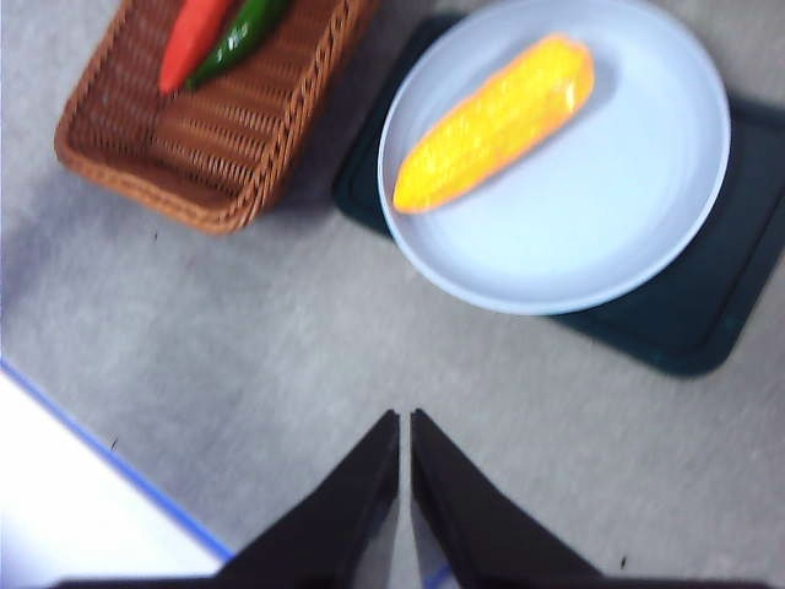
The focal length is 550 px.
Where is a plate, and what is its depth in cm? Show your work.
Location: (568, 230)
Opposite edges: (379, 157), (726, 157)
Span in pixels = 726 - 379 = 347 px
Actual span ≈ 19.7 cm
Depth = focal length × actual span / span in pixels = 550 × 19.7 / 347 = 31.2 cm
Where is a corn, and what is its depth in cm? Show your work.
Location: (535, 92)
Opposite edges: (394, 204), (588, 52)
Span in pixels = √((588 - 394)² + (204 - 52)²) = 246 px
Actual span ≈ 13.9 cm
Depth = focal length × actual span / span in pixels = 550 × 13.9 / 246 = 31.1 cm
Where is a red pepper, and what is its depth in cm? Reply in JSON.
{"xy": [198, 25], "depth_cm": 41.8}
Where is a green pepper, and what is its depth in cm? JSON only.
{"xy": [227, 58], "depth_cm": 41.5}
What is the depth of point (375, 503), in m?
0.08
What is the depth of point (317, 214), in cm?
39.7
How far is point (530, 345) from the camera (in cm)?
33.3
